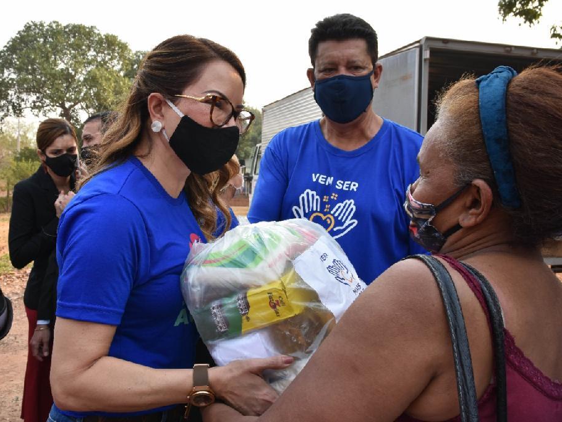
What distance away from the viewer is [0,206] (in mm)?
24850

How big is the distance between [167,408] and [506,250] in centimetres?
115

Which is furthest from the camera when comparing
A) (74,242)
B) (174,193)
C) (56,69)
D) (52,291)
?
(56,69)

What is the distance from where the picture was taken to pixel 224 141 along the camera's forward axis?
190 centimetres

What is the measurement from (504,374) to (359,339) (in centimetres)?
31

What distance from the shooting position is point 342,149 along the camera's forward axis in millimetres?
2574

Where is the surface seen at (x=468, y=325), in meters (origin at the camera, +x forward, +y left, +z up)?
(1.04, -0.39, -0.24)

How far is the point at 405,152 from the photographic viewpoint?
8.02 ft

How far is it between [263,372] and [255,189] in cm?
135

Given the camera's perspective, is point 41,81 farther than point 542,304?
Yes

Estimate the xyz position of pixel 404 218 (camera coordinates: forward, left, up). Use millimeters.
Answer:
(2341, -577, -33)

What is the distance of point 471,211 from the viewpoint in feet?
4.07

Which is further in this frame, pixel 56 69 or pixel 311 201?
pixel 56 69

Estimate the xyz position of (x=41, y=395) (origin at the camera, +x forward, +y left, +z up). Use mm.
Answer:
(3402, 1651, -1270)

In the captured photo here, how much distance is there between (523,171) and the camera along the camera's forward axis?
1121 mm

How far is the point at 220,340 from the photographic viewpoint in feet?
4.88

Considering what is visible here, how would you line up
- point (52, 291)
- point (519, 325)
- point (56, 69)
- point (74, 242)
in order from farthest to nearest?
point (56, 69), point (52, 291), point (74, 242), point (519, 325)

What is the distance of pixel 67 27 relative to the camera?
33766mm

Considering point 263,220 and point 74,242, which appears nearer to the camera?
point 74,242

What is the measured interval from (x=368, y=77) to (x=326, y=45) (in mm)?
286

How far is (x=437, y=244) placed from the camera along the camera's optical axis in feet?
4.51

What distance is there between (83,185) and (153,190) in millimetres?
245

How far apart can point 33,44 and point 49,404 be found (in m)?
36.7
